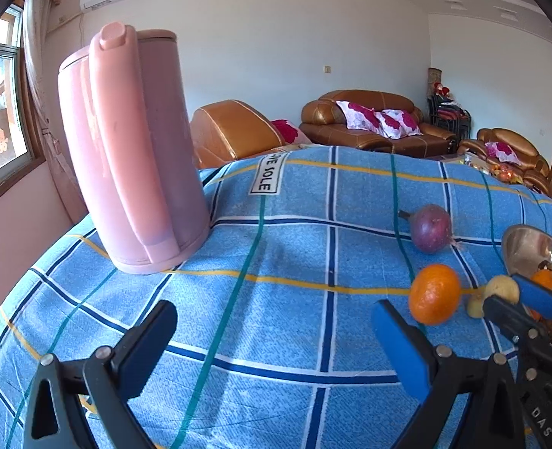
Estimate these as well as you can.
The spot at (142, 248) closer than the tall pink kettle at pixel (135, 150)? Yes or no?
no
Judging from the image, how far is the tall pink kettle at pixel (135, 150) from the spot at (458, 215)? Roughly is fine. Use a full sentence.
The vector from the tall pink kettle at pixel (135, 150) to the spot at (458, 215) has a length of 33 cm.
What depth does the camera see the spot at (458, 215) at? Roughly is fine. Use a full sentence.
The depth of the spot at (458, 215) is 23 cm.
